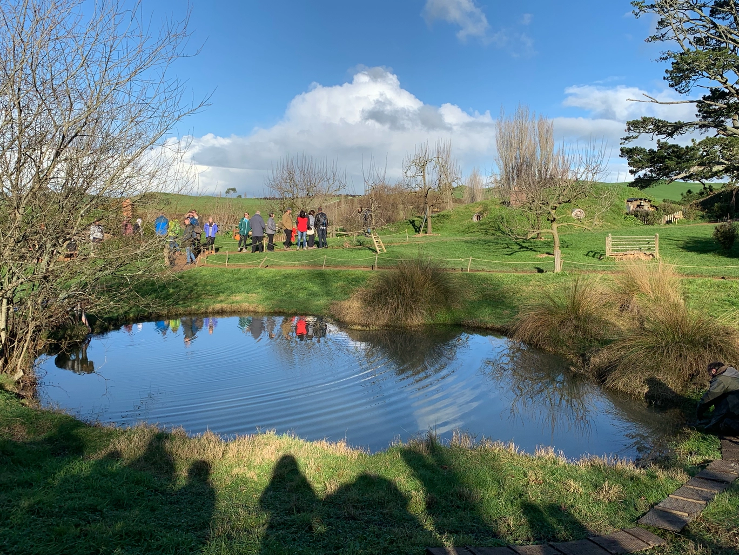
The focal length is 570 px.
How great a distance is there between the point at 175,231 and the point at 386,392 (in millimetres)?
10090

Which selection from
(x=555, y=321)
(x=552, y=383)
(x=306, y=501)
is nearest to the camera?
(x=306, y=501)

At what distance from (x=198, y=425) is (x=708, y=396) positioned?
6734mm

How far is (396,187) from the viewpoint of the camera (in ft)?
151

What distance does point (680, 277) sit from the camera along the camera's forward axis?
52.4ft

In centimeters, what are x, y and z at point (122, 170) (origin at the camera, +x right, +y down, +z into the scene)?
(-358, -156, 831)

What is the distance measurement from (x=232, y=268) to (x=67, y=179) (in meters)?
13.7

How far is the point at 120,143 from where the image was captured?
8.30 meters

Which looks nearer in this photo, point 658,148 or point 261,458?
point 261,458

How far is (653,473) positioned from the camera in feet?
19.0

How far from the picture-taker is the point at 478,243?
31344mm

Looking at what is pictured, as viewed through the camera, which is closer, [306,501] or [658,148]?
[306,501]

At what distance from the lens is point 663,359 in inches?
372

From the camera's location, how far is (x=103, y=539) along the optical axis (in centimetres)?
382

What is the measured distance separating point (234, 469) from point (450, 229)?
3668cm

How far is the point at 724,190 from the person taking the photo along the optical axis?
35750 mm

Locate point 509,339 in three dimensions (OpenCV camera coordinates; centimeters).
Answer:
(343, 153, 1406)

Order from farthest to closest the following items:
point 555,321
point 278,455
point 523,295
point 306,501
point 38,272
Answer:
point 523,295 → point 555,321 → point 38,272 → point 278,455 → point 306,501

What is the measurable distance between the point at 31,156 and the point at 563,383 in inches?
362

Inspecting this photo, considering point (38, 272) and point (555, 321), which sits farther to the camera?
point (555, 321)

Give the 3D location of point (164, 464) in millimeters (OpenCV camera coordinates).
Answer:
(-1991, 1818, 5566)

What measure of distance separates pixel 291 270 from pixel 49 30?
1441 cm

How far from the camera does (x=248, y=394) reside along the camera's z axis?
9.62 meters
